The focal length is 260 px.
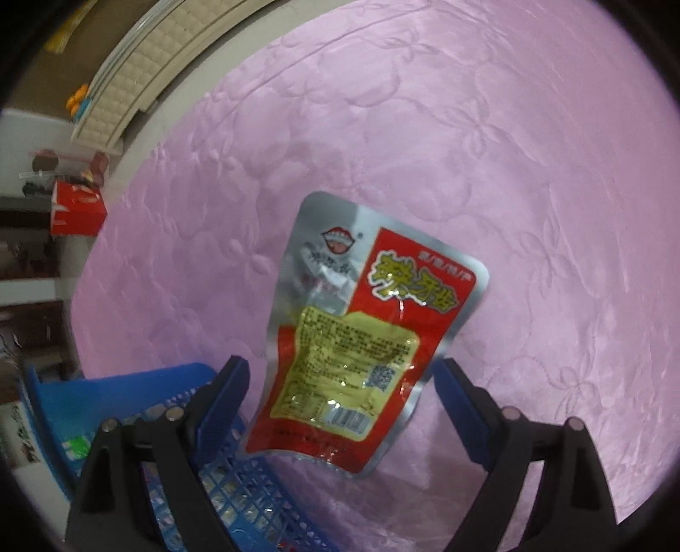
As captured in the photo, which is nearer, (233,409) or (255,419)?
(233,409)

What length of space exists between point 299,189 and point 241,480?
0.616ft

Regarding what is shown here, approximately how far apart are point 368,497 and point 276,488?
69mm

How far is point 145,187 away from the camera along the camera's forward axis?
175 millimetres

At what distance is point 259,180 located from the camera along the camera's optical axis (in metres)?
0.136

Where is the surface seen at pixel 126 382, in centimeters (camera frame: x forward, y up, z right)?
(10.1, -5.2, -12.0)

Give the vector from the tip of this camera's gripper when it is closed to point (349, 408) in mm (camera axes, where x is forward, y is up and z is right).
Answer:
(-7, -24, 4)

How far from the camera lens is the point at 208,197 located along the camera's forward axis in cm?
14.9

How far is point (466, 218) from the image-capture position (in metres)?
0.105

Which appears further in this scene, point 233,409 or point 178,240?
point 178,240

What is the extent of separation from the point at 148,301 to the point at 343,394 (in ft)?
0.582

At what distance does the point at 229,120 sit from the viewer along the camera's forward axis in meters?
0.143

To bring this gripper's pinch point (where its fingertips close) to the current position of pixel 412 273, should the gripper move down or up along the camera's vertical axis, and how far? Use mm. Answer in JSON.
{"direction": "up", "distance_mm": 43}

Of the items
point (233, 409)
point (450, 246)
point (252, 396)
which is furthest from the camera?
point (252, 396)

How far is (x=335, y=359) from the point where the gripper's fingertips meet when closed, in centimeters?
0.8

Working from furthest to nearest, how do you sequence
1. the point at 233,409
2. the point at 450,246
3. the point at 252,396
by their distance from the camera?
the point at 252,396
the point at 450,246
the point at 233,409

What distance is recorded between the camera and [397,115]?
0.364 ft

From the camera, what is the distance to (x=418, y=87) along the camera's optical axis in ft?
0.347

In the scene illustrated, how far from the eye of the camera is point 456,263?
0.351ft

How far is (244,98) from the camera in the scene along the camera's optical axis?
0.454 feet

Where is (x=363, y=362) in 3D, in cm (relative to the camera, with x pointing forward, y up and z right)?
(12.0, -3.5, 1.1)

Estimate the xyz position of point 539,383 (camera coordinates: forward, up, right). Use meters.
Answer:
(0.096, -0.048, 0.101)

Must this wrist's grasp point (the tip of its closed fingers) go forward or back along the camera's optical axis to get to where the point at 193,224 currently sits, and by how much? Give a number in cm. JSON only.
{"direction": "forward", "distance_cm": 2.4}

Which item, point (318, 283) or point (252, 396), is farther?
point (252, 396)

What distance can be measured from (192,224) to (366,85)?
0.465 feet

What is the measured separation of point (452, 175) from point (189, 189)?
0.170 m

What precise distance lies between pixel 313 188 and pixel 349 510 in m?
0.207
